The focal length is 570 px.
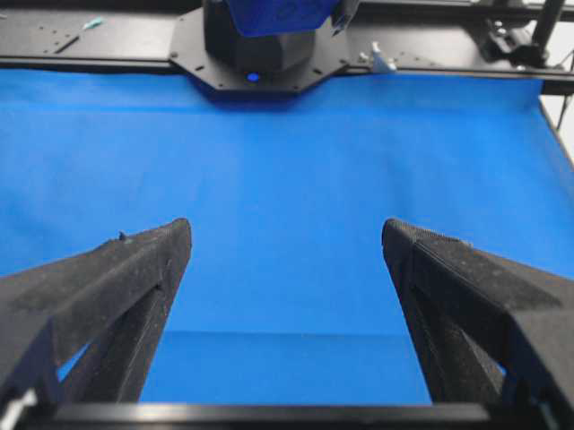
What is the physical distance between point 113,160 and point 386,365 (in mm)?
312

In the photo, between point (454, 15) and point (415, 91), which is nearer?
point (415, 91)

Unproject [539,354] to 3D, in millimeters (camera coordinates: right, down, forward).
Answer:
(40, 22, 86)

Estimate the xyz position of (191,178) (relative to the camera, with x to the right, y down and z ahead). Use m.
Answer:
(-0.079, -0.030, 0.528)

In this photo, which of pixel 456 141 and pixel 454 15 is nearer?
pixel 456 141

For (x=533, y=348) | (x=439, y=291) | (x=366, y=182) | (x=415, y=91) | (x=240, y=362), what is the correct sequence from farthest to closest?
(x=415, y=91) > (x=366, y=182) > (x=240, y=362) > (x=439, y=291) > (x=533, y=348)

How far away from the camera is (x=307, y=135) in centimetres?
57.5

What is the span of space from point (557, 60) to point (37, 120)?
0.608 m

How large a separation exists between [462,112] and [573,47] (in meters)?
0.231

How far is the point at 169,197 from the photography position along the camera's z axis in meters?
0.512

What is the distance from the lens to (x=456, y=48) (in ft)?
2.307

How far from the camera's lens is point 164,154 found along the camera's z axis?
0.549 m

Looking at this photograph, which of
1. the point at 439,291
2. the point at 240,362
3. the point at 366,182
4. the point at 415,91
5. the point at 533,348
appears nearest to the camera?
the point at 533,348

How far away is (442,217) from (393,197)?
4.7 cm

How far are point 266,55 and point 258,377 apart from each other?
0.343 metres

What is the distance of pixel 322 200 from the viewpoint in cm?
51.7

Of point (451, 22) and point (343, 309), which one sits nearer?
point (343, 309)

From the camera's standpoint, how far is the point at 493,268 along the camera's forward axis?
11.4 centimetres

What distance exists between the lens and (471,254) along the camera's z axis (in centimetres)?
12.4

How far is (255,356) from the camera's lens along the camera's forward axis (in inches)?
16.12

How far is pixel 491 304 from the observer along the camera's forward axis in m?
0.097

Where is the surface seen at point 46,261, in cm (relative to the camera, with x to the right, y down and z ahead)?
(-18.6, 4.0, 45.9)

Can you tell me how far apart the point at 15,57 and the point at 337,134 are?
0.366 metres
